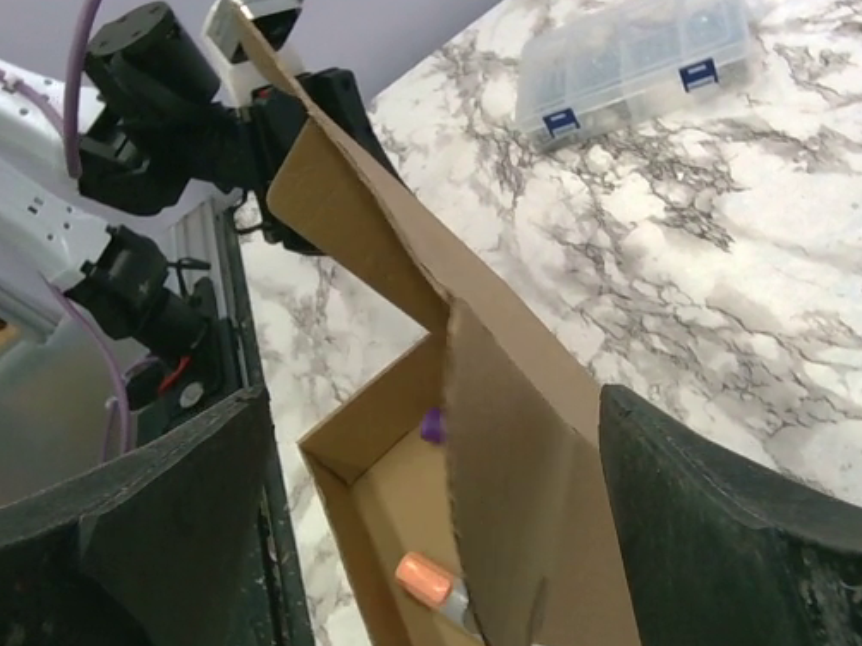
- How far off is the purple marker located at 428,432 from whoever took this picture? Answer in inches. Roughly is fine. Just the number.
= 19
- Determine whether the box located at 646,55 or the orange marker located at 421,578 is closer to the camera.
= orange marker
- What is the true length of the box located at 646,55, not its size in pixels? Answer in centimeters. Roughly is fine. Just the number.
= 20
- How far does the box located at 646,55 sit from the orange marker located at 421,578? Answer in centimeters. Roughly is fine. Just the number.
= 45
